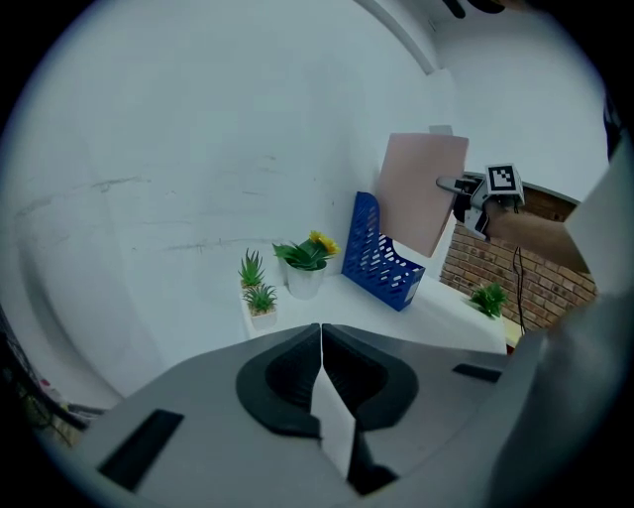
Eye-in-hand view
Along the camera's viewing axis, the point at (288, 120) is 29.9 centimeters out.
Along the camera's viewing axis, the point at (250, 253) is 36.4 centimeters out.
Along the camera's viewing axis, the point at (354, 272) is 51.7 centimeters out.
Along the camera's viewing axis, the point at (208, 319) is 34.5 centimeters out.
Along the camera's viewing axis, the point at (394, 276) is 39.1 centimeters out.
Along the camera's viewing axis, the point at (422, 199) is 33.7 centimeters out.
